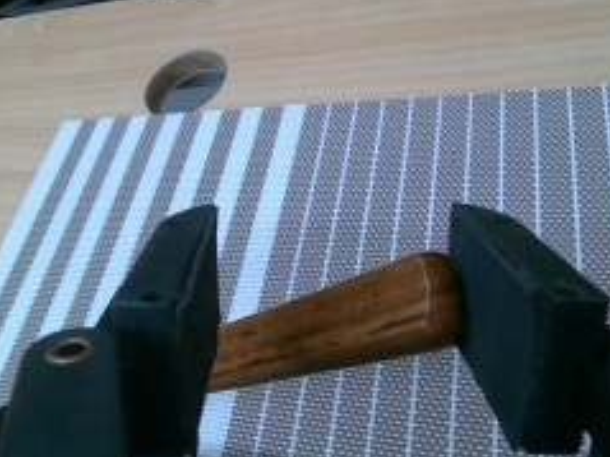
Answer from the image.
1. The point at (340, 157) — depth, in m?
I'd say 0.244 m.
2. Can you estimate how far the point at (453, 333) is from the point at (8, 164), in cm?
That's roughly 29.8 cm.
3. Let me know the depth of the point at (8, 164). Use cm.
31.2 cm, roughly.
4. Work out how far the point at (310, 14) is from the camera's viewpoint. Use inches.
Approximately 11.8 in.
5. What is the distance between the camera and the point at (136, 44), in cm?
Its depth is about 33.4 cm.
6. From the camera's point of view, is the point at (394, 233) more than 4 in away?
Yes
